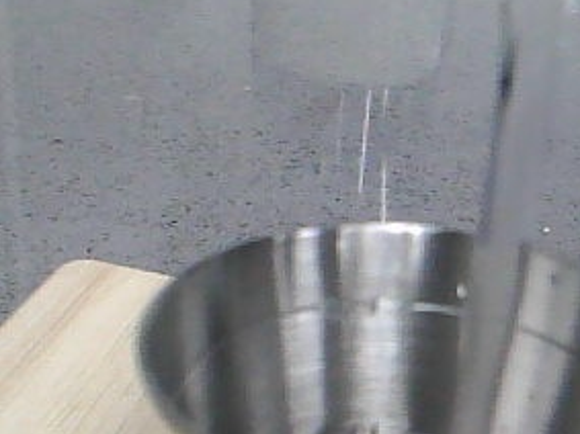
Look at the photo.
### Order the surface at (x=46, y=279) and the jigger at (x=421, y=377) by distance to the camera: which is closest?
The jigger at (x=421, y=377)

### Which is closer to the camera if you compare the surface at (x=164, y=17) and the surface at (x=70, y=103)?
The surface at (x=70, y=103)

### What's the distance from my viewpoint to the surface at (x=46, y=201)? [inches]
16.3 inches

### What is the Euclidean distance between the jigger at (x=421, y=377) and the surface at (x=46, y=201)? [inches]
12.8 inches

### Camera-to-surface at (x=333, y=398) range? [inches]
4.3 inches

